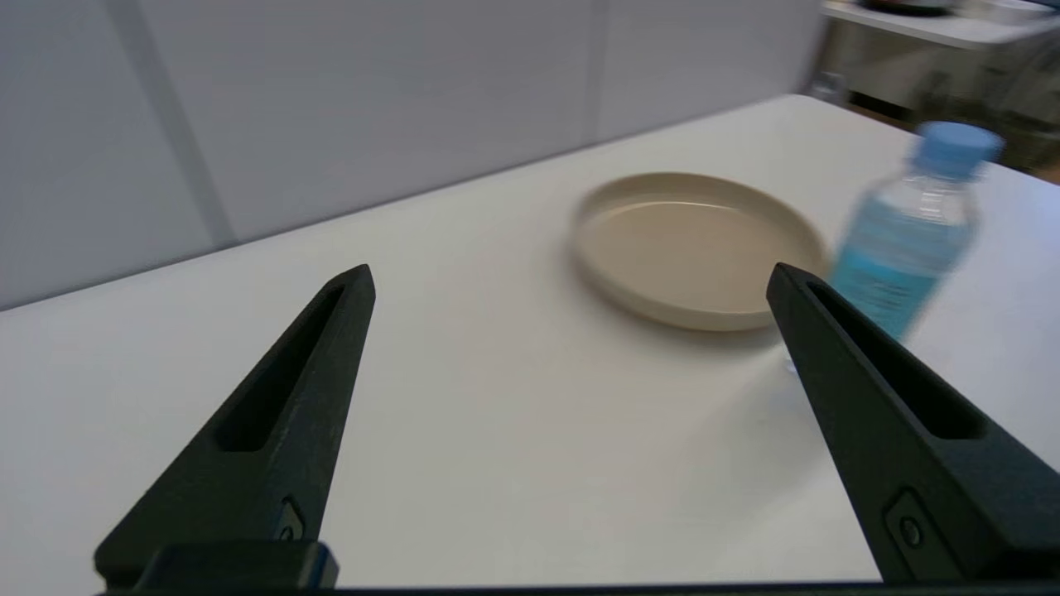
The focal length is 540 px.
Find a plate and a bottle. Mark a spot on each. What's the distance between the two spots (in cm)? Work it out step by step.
Plate: at (696, 249), depth ~ 48.1 cm
Bottle: at (908, 233), depth ~ 28.2 cm
Offset across the image ~ 5.6 cm
Depth offset = 48.1 - 28.2 = 19.9 cm
Total distance = sqrt(offset across the image**2 + depth offset**2) = sqrt(5.6**2 + 19.9**2) = 20.7 cm
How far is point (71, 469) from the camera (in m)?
0.310
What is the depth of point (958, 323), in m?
0.422
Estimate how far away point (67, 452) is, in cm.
31.9
